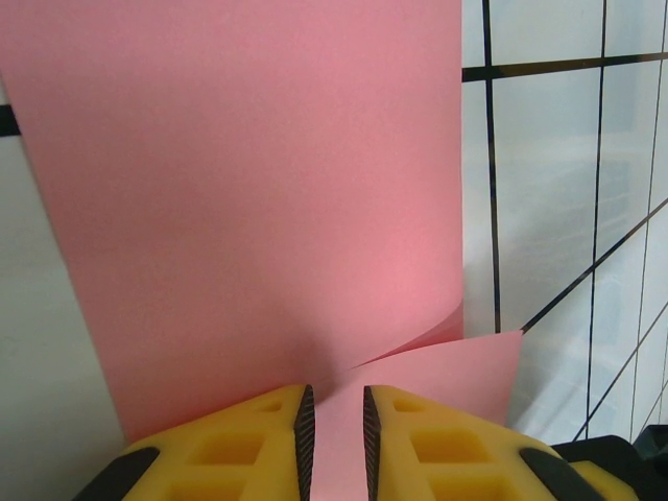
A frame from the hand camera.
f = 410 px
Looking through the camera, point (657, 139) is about twenty-six centimetres away.
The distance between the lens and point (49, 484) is six centimetres.
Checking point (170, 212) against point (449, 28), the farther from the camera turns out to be point (449, 28).
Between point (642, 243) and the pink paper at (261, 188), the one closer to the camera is the pink paper at (261, 188).
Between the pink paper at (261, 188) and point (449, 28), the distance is seven centimetres.
